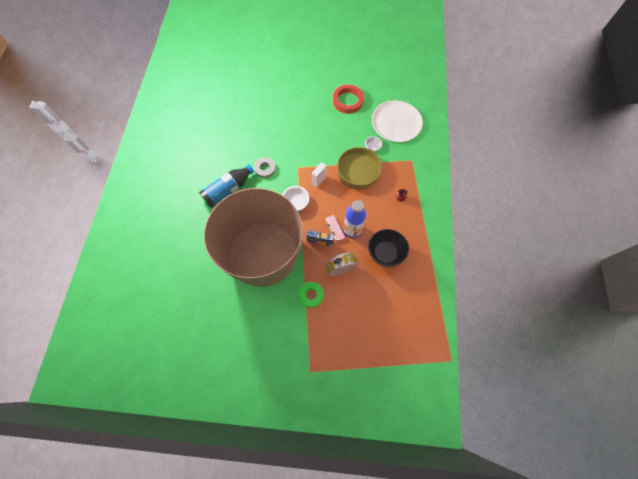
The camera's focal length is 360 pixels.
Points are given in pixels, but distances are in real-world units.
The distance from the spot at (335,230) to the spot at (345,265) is 15 cm.
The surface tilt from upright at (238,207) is 7 deg.
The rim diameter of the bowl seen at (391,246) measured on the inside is 11 cm.
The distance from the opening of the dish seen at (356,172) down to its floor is 3 cm.
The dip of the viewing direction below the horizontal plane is 68 deg.
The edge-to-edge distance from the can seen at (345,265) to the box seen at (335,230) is 6 cm.
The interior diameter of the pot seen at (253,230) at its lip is 24 cm.
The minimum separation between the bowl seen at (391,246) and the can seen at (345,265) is 4 cm.
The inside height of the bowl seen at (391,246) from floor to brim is 4 cm.
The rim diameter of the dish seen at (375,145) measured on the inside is 5 cm.
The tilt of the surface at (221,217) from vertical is 6 deg.
